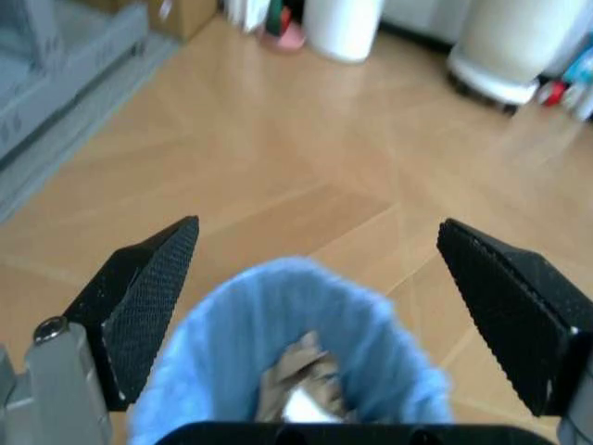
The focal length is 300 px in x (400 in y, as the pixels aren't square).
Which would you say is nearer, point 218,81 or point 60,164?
point 60,164

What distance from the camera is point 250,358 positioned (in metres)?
0.330

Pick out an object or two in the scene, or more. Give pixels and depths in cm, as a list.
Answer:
- trash bin (233, 344): 31.0 cm

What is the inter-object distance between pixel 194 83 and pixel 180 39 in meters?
0.261

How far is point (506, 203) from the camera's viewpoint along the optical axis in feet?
3.204

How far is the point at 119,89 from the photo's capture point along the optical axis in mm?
896

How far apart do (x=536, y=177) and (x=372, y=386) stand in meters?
1.195

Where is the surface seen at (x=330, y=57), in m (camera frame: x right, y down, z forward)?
(0.161, -0.573, 1.373)

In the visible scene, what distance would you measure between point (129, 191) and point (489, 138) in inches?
52.10

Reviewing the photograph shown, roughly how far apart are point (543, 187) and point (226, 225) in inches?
45.07

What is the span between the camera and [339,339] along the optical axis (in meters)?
0.330

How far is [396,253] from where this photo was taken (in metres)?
0.736

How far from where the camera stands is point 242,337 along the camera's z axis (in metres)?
0.315

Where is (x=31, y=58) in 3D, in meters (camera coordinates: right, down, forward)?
(-0.606, -0.287, 0.685)

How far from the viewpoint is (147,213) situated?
2.132 feet

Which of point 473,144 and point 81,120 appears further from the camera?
point 473,144

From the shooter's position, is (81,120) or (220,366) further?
(81,120)

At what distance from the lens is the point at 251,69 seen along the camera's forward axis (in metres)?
1.147
